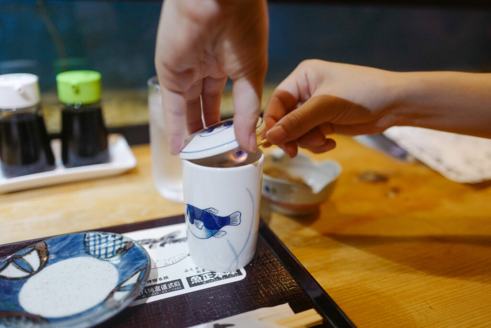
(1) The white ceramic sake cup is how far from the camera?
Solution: 39.5 centimeters
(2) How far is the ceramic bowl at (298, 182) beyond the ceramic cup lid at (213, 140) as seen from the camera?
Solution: 18.9 centimeters
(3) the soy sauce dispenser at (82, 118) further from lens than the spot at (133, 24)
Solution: no
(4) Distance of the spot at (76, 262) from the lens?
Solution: 40.0 centimeters
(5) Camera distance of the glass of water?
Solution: 53.8 centimeters
